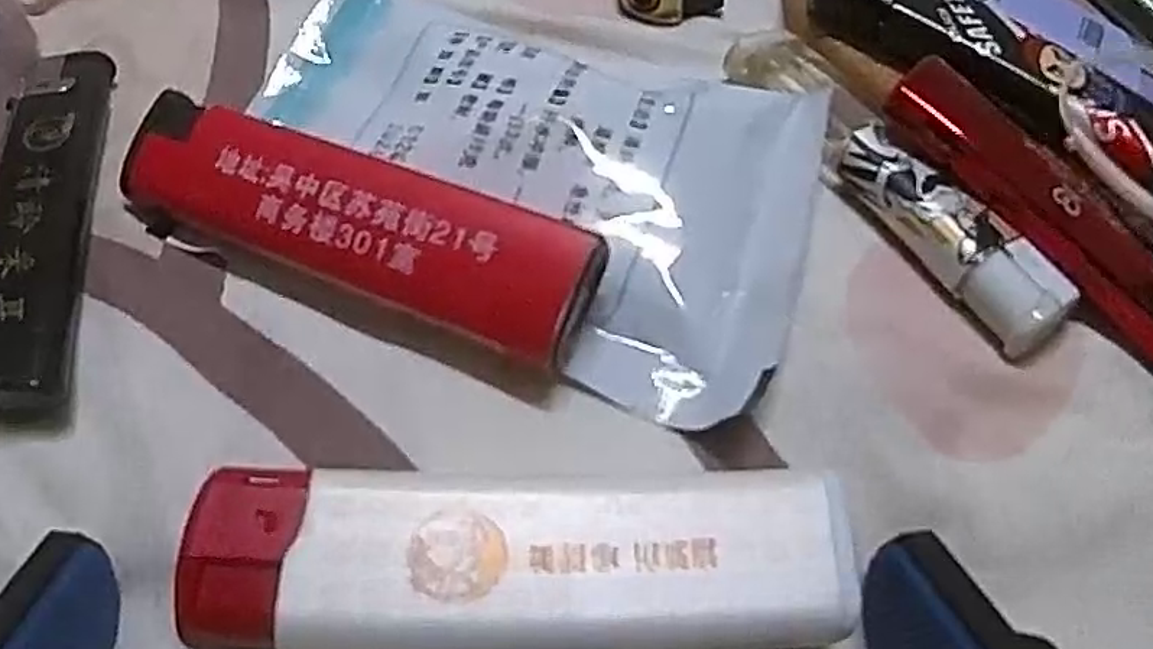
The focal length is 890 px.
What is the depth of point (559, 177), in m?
0.134
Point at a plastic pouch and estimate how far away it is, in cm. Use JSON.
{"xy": [610, 169], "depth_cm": 13.4}
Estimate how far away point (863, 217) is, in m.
0.139
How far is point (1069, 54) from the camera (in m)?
0.147
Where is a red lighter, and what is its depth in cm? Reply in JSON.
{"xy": [364, 242], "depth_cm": 12.1}
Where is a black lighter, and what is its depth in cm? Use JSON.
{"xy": [32, 256], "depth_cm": 12.7}
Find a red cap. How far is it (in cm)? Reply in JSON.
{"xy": [243, 564], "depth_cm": 9.3}
